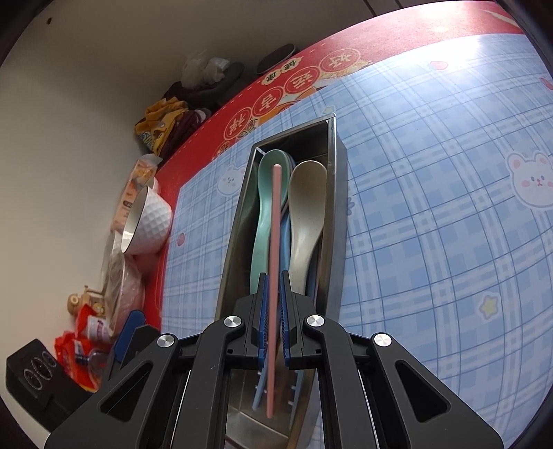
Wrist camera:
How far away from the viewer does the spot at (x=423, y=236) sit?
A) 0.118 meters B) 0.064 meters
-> A
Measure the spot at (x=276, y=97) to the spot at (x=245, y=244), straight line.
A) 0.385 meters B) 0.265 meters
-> B
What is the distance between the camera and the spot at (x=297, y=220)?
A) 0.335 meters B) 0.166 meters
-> B
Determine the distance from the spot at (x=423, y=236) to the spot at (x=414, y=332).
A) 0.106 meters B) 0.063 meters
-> B
